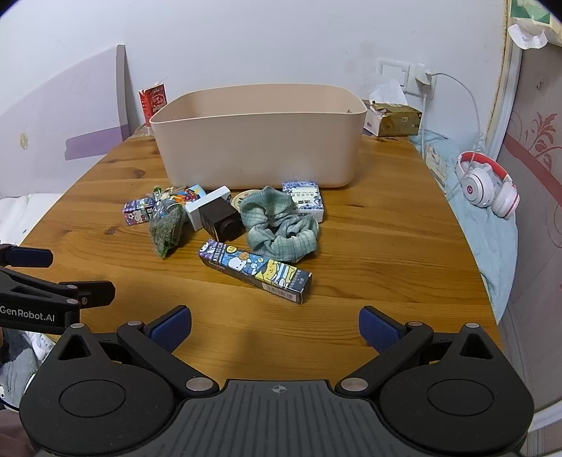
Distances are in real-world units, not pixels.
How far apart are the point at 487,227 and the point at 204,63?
852 millimetres

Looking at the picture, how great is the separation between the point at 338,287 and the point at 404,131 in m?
0.47

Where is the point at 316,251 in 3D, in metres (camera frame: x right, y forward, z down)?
(0.039, 0.279, 0.005)

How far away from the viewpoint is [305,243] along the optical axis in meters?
0.26

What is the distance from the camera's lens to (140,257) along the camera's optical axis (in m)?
0.28

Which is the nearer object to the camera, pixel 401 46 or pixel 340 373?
pixel 340 373

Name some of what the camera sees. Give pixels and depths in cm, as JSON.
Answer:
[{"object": "beige bin", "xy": [260, 140], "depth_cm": 29.4}, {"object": "long cartoon box", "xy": [254, 270], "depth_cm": 23.4}, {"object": "blue patterned box", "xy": [304, 200], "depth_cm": 30.7}, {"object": "small cartoon box", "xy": [137, 210], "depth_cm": 31.1}, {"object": "black box", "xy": [221, 216], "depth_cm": 27.7}, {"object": "green scrunchie", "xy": [279, 225], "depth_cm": 29.1}]

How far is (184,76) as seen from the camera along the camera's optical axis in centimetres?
64.0

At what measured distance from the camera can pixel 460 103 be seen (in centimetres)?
54.8

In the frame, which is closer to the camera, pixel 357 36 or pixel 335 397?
pixel 335 397

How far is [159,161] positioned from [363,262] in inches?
16.38

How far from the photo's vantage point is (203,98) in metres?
0.42

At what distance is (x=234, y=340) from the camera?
0.21m

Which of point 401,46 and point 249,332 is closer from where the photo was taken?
point 249,332

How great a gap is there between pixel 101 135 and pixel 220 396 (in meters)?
0.98

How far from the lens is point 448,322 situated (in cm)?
20.8

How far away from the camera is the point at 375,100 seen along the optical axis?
0.50m

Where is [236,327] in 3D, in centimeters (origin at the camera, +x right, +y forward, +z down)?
(-3.8, 21.8, 7.0)
